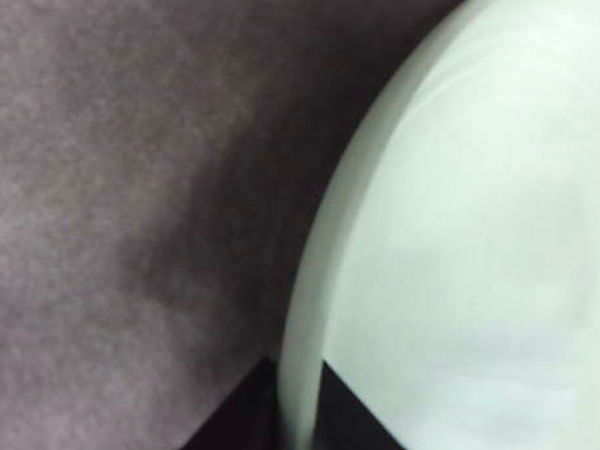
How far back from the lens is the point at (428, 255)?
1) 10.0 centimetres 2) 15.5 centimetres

2

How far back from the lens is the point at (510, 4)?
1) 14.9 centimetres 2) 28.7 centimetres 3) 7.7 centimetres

1

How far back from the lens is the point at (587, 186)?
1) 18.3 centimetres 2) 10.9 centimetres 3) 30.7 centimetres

1

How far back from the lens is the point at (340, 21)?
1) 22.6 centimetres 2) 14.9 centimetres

2

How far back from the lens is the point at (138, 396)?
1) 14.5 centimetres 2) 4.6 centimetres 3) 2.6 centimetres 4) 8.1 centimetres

1

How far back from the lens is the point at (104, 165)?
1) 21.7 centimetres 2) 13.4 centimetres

2

